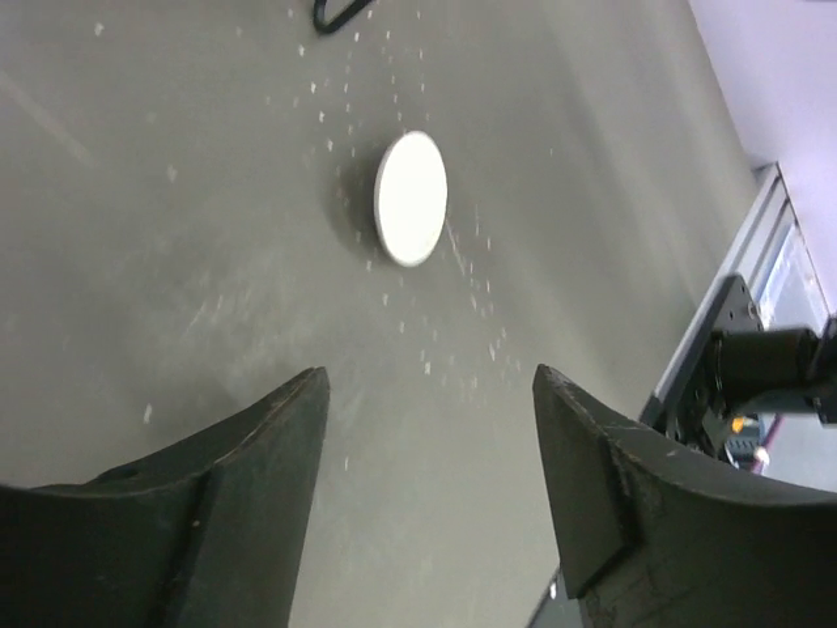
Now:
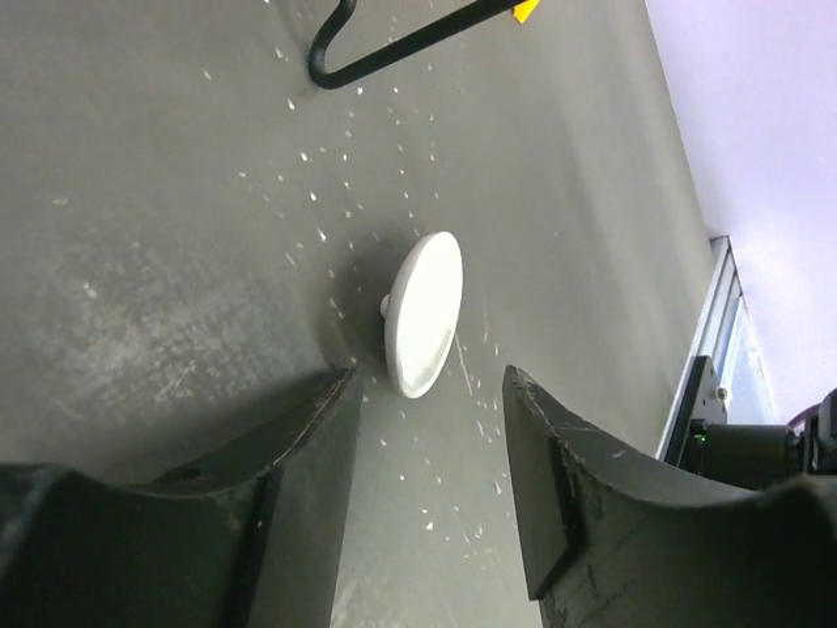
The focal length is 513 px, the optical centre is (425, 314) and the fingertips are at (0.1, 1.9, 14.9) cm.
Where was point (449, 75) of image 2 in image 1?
[437, 18]
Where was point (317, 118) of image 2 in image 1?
[321, 58]
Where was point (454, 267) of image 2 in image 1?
[434, 167]
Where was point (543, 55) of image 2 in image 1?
out of view
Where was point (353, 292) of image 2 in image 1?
[355, 185]
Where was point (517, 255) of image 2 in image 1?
[508, 170]
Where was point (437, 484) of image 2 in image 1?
[434, 338]
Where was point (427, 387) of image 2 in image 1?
[421, 260]
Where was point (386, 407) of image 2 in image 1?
[385, 273]
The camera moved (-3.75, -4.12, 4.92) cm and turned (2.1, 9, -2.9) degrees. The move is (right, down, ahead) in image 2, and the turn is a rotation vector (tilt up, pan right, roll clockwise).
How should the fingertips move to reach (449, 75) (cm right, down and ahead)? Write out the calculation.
Same point in image 1: (437, 18)
Lens distortion: small
With the camera's turn undone = (437, 18) rotated by (-2.1, -9, 2.9) degrees = (371, 40)
Shift in x = 371 - 449 = -78 px
Pixels from centre = 371 - 425 = -54 px
Depth = (focal length * move right - pixels from centre * move ahead) / shift = (513 * (-3.75) - (-54) * 4.92) / (-78) = (-1923.75 - (-265.68)) / (-78) = -1658.07 / (-78) = 21.3 cm
Right of the camera = (x - centre x) * depth / focal length = (449 - 425) * 21.3 / 513 = 1.0 cm
Down from the camera = (y - centre y) * depth / focal length = (75 - 314) * 21.3 / 513 = -9.9 cm
Offset = (right, down, depth) - fingertips = (1.0, -9.9, 21.3) - (0.1, 1.9, 14.9) = (0.9, -11.8, 6.4) cm
Between the fingers? no
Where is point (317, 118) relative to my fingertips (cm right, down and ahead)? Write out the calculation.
Same point in image 1: (321, 58)
Lens distortion: small
With the camera's turn undone = (321, 58) rotated by (-2.1, -9, 2.9) degrees = (250, 64)
Shift in x = 250 - 317 = -67 px
Pixels from centre = 250 - 425 = -175 px
Depth = (focal length * move right - pixels from centre * move ahead) / shift = (513 * (-3.75) - (-175) * 4.92) / (-67) = (-1923.75 - (-861)) / (-67) = -1062.75 / (-67) = 15.9 cm
Right of the camera = (x - centre x) * depth / focal length = (317 - 425) * 15.9 / 513 = -3.3 cm
Down from the camera = (y - centre y) * depth / focal length = (118 - 314) * 15.9 / 513 = -6.1 cm
Offset = (right, down, depth) - fingertips = (-3.3, -6.1, 15.9) - (0.1, 1.9, 14.9) = (-3.4, -8.0, 1.0) cm
Between the fingers? no
